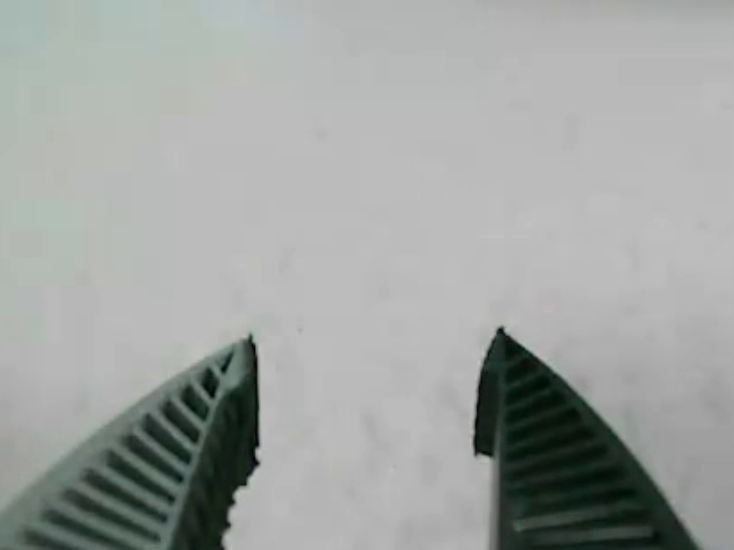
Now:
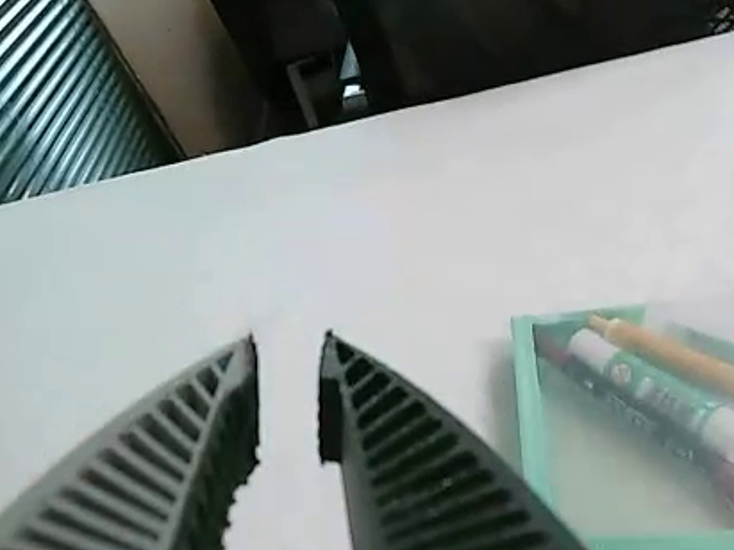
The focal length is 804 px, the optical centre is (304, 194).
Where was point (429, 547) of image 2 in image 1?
on the gripper
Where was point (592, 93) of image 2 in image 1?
out of view
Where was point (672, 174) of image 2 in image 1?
[684, 92]
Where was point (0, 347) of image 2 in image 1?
out of view
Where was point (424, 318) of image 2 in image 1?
[272, 204]
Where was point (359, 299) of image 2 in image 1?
[182, 142]
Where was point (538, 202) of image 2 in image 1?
[485, 75]
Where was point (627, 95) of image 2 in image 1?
out of view
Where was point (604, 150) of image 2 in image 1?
[594, 29]
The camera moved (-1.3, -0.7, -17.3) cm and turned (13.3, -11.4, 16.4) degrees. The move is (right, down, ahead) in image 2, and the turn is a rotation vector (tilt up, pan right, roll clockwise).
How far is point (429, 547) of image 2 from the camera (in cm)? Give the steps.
Same point in image 1: it moves with the camera, so can't triangulate
Estimated depth ≈ 8.9 cm
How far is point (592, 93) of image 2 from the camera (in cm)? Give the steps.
Same point in image 1: out of view, so can't triangulate
Estimated depth ≈ 53.4 cm
